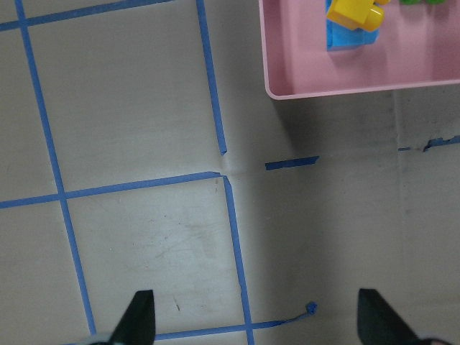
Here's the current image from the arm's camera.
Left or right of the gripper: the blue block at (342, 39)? right
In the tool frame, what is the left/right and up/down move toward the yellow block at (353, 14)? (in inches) 4.8 inches right / 8.3 inches up
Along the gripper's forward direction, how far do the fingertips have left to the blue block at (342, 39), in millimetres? 265 millimetres
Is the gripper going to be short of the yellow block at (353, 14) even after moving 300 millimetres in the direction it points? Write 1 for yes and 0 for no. 0
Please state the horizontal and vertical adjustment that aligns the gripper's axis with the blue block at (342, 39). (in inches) 4.8 inches right / 7.7 inches up
